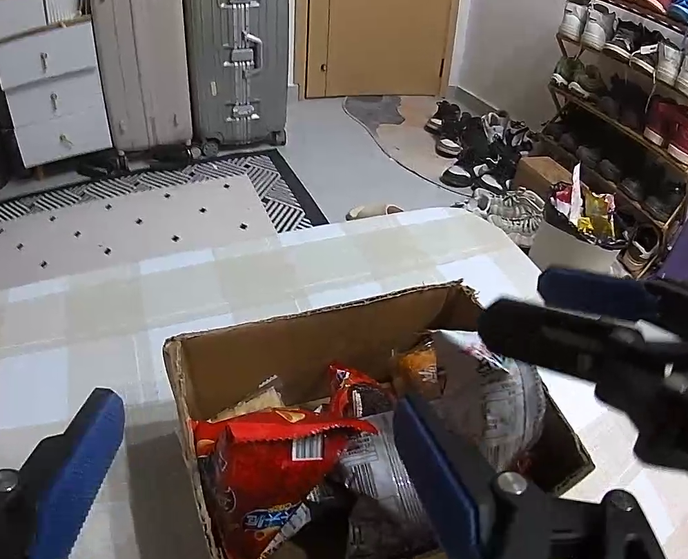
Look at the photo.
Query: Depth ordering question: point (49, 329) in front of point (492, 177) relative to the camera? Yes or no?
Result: Yes.
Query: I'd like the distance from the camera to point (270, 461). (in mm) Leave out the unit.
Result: 223
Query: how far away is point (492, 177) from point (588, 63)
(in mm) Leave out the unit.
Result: 848
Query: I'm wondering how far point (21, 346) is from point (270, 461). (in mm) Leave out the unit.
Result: 319
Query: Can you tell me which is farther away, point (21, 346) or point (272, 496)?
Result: point (21, 346)
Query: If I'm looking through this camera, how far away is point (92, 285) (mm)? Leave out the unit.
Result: 431
